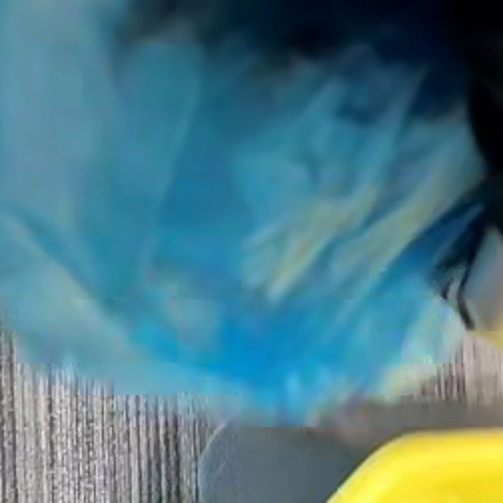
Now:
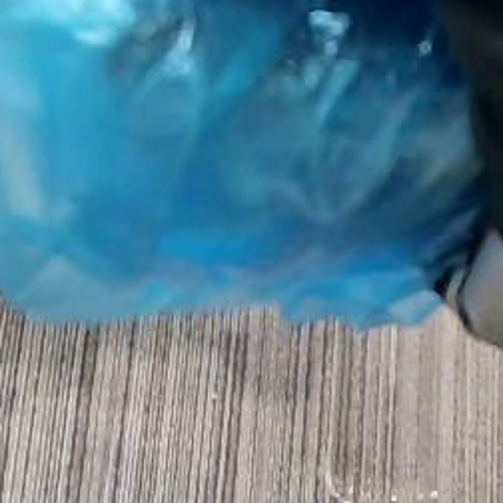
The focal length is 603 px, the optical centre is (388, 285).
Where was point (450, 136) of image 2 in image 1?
moved
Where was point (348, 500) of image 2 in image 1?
hidden
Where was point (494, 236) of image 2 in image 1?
on the gripper
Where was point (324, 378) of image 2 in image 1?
hidden
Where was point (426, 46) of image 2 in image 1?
moved
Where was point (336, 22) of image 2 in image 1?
moved
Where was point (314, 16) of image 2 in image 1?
moved
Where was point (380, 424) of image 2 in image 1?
hidden
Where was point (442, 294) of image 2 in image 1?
on the gripper
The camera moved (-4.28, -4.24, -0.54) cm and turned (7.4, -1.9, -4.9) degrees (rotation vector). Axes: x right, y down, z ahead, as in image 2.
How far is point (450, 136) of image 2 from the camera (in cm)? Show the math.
Same point in image 1: it moved, so can't triangulate
Depth ≈ 8.8 cm
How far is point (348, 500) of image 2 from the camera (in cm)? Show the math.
Same point in image 1: hidden, so can't triangulate
Depth ≈ 55.7 cm
